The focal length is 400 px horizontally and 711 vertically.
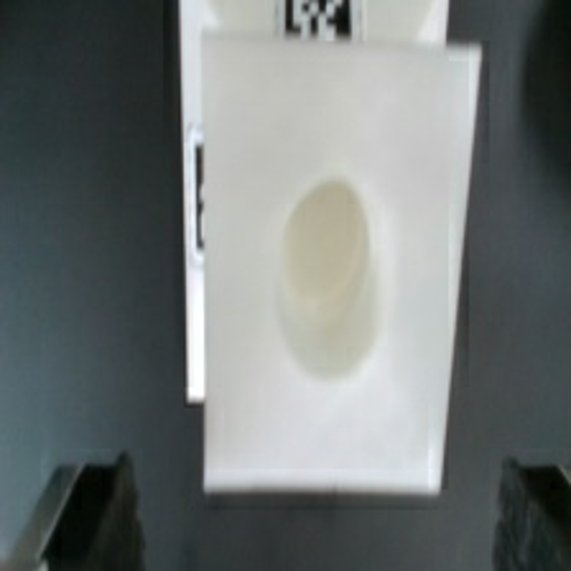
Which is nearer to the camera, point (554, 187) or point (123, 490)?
point (123, 490)

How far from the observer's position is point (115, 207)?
146 millimetres

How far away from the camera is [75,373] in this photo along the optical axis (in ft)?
0.508

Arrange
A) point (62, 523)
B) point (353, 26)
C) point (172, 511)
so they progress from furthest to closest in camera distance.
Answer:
point (172, 511), point (353, 26), point (62, 523)

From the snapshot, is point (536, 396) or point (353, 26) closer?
point (353, 26)

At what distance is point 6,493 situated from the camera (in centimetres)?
16.1

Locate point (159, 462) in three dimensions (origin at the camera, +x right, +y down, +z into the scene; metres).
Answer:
(-0.052, 0.041, 0.163)

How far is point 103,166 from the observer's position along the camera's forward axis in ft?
0.470

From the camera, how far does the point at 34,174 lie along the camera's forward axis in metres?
0.142

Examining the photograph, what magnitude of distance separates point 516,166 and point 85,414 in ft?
0.568

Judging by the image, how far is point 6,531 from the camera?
0.164 m

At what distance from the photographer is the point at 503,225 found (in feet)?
0.509

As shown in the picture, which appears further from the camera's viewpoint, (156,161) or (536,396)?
(536,396)

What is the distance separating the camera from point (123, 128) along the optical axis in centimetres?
14.2

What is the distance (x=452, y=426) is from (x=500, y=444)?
0.022 m

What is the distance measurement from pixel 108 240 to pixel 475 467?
156mm

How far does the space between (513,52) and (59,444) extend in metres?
0.190

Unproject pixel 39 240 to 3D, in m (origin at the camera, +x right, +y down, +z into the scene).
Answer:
(-0.090, -0.008, 0.146)

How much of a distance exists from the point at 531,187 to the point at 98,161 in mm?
160

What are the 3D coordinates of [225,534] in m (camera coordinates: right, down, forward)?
(-0.027, 0.060, 0.170)

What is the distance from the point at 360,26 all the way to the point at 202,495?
119 mm

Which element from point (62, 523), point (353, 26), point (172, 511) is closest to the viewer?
point (62, 523)

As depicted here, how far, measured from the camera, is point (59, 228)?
0.479 feet
